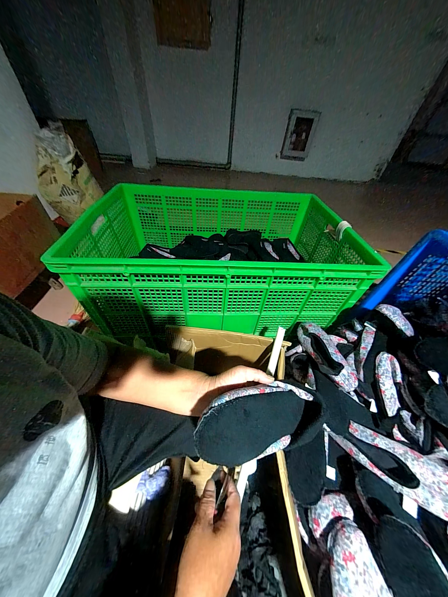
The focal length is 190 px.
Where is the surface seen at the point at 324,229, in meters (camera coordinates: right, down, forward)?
(0.485, -0.334, 0.925)

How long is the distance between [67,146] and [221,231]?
1075 millimetres

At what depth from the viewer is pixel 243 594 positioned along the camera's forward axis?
1.474ft

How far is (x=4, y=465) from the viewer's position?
0.181 meters

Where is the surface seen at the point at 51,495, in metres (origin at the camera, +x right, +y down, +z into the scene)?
(-0.206, 0.235, 0.229)

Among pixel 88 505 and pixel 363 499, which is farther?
pixel 363 499

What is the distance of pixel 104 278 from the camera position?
1.921ft

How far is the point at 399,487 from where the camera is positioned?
0.411m

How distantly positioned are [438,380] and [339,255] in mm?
527

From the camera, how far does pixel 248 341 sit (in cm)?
69.0

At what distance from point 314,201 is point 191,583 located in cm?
128.3

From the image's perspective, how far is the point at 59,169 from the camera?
1.188 metres

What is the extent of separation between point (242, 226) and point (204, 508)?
1158 millimetres

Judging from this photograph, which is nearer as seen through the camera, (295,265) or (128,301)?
(295,265)

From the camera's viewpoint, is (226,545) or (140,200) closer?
(226,545)

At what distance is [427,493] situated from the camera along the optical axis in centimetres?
38.7

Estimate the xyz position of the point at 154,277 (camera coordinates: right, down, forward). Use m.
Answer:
(-0.214, -0.065, 0.595)

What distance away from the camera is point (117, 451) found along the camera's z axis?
0.345m

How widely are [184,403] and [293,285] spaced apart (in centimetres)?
50.1

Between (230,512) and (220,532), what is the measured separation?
2.7 cm

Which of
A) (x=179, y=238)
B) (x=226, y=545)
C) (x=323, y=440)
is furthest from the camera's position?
(x=179, y=238)

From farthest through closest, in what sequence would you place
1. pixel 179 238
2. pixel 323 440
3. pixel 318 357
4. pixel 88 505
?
pixel 179 238
pixel 318 357
pixel 323 440
pixel 88 505

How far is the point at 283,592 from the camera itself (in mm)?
449
